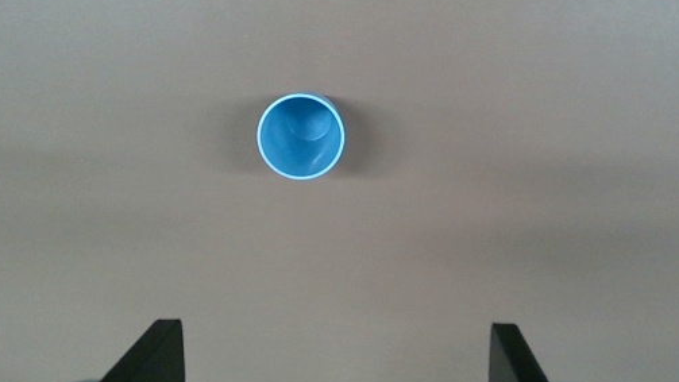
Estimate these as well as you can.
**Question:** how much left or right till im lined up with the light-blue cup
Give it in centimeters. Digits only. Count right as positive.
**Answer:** -6.7

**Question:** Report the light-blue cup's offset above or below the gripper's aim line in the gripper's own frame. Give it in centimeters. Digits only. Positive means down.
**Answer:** -2.5

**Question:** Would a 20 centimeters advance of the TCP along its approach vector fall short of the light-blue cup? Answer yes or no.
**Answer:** yes

